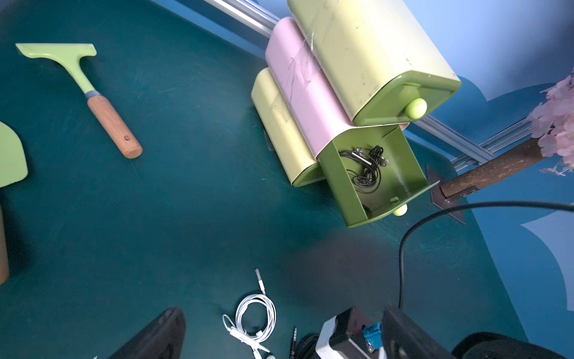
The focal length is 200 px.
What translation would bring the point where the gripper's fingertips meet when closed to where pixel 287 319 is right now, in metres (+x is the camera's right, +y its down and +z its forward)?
(0.005, 0.108, 0.170)

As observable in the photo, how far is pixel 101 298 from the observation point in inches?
7.82

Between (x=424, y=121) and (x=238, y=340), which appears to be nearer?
(x=238, y=340)

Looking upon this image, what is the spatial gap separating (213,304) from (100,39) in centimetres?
41.4

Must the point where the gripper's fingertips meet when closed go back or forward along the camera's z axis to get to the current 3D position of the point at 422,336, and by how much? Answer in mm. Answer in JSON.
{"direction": "back", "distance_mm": 30}

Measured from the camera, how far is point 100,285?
0.202 meters

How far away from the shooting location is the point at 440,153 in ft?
2.306

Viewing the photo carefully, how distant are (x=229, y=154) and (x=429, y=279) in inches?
18.12

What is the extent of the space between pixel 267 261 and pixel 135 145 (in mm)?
224

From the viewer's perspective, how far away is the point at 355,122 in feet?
0.771

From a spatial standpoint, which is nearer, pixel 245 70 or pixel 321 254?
pixel 321 254

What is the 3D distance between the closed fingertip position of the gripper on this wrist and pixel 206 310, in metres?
0.181

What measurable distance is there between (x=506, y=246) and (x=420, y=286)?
41.7cm

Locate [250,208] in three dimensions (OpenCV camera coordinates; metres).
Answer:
(-0.051, 0.026, 0.306)

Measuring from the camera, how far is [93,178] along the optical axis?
0.777ft

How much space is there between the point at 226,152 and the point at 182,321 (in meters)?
0.270

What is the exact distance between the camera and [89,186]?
0.232m

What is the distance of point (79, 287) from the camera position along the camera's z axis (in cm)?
19.6

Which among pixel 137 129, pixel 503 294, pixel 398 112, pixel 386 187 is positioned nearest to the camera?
pixel 398 112

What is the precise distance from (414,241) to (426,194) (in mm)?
172

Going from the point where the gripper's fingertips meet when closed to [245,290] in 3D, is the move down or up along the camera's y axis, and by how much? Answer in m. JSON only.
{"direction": "down", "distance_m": 0.069}

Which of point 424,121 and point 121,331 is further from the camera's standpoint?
point 424,121

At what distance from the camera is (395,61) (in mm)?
195

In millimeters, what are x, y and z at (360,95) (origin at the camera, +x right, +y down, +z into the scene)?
(82, -95, 214)

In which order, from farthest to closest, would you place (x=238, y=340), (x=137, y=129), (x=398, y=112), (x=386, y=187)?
1. (x=386, y=187)
2. (x=137, y=129)
3. (x=398, y=112)
4. (x=238, y=340)

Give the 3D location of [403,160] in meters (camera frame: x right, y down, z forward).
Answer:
(0.218, -0.052, 0.365)

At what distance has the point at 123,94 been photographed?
29.5cm
